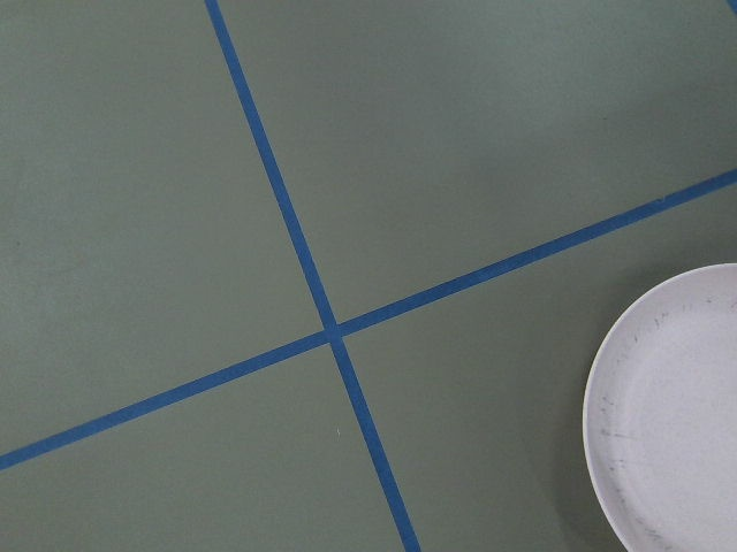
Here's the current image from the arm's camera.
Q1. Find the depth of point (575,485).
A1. From the viewpoint of this photo, point (575,485) is 36.7 cm away.

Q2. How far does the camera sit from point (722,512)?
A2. From the viewpoint of this photo, point (722,512) is 35.2 cm away.

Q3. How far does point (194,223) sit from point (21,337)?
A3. Measured in 3D, the distance from point (21,337) to point (194,223) is 15.7 cm.

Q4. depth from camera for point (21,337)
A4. Measured from the camera, point (21,337) is 40.9 cm away.

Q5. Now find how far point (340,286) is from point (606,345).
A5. The real-world distance between point (606,345) and point (340,286) is approximately 19.1 cm.

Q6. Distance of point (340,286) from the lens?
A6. Along the camera's viewing axis, point (340,286) is 40.3 cm out.

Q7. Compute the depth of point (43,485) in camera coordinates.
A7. Point (43,485) is at a depth of 38.5 cm.

